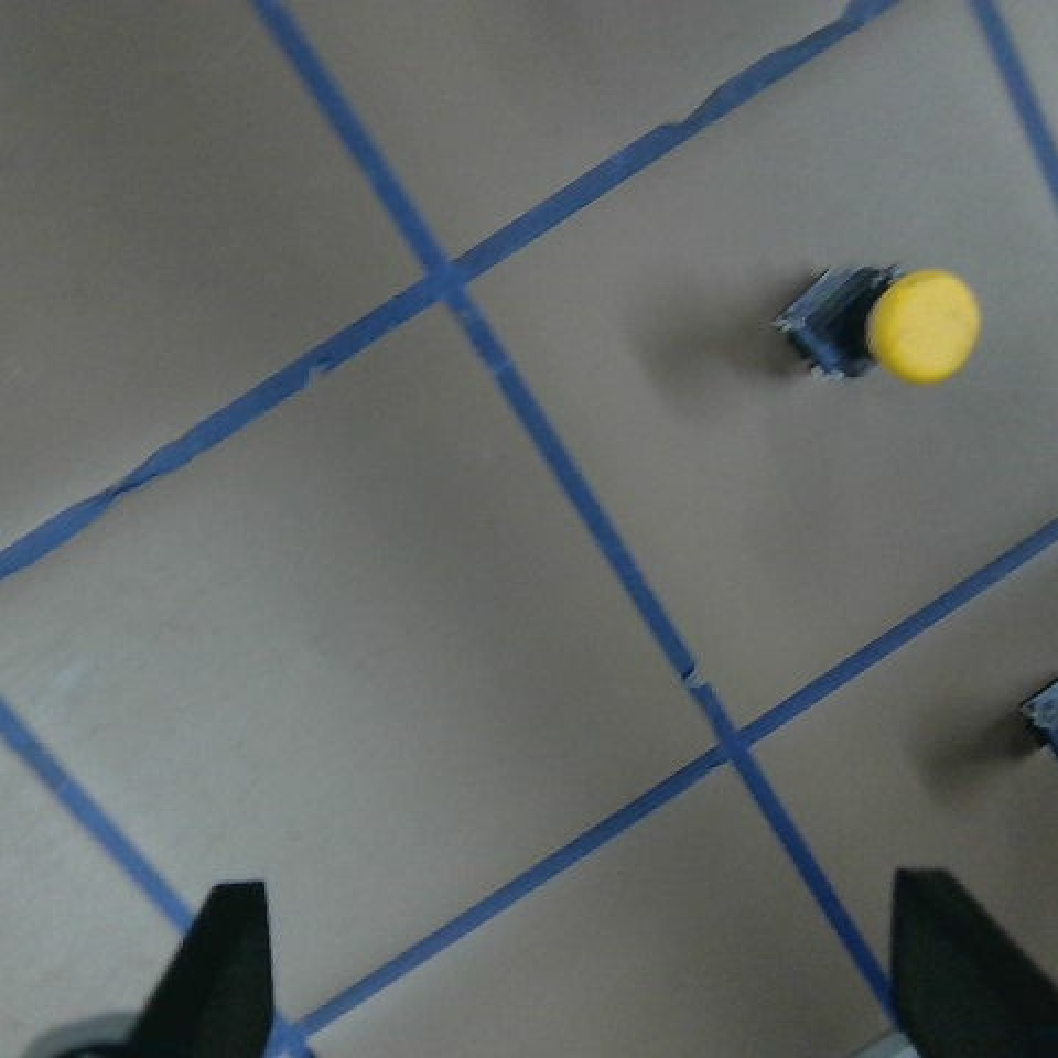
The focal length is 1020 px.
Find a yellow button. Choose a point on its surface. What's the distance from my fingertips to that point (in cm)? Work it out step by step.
Where the fingertips would meet: pixel (575, 905), depth ~ 16.0 cm
Yellow button: pixel (922, 329), depth ~ 34.0 cm
Forward = object depth - fingertip depth = 34.0 - 16.0 = 18.0 cm
Right of the fingertips ~ 12.8 cm
Down from the fingertips ~ -12.4 cm
Distance = sqrt(forward**2 + right**2 + down**2) = sqrt(18.0**2 + 12.8**2 + (-12.4)**2) = 25.3 cm
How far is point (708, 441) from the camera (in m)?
0.422
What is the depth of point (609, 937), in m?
0.472
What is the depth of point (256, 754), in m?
0.419
